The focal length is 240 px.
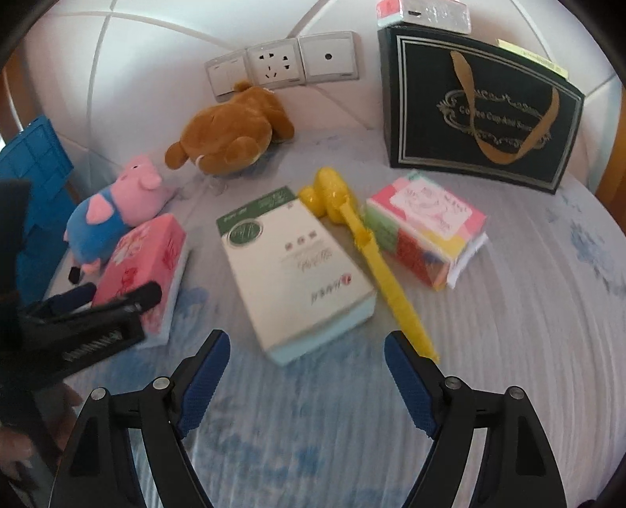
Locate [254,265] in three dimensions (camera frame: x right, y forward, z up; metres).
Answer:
(-0.042, 0.168, -0.008)

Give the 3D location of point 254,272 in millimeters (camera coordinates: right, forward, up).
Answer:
(-40, 165, -13)

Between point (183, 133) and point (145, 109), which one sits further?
point (145, 109)

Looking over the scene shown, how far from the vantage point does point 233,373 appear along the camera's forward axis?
0.152m

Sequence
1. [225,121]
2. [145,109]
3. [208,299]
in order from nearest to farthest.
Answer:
[208,299] → [225,121] → [145,109]

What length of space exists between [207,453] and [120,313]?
0.111m

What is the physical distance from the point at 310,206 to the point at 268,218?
0.040 meters

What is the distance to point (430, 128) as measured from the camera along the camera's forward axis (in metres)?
0.226

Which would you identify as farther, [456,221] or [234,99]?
[234,99]

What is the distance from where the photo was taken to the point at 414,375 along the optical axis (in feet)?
0.248

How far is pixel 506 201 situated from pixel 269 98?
35.7cm

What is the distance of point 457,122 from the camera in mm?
208

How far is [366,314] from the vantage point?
0.157 meters

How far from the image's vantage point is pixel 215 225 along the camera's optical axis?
0.850 ft

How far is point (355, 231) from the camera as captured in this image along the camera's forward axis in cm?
17.1

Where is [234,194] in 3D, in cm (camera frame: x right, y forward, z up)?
(-10.0, 29.4, 7.7)

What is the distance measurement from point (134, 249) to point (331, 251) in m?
0.176

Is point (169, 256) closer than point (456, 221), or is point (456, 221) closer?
point (456, 221)

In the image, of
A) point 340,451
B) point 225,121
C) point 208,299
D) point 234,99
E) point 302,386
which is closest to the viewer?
point 340,451

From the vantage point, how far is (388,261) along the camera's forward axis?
19.2cm

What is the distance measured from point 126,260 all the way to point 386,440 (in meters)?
0.245

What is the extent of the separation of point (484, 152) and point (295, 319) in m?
0.275

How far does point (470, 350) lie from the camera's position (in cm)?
13.4
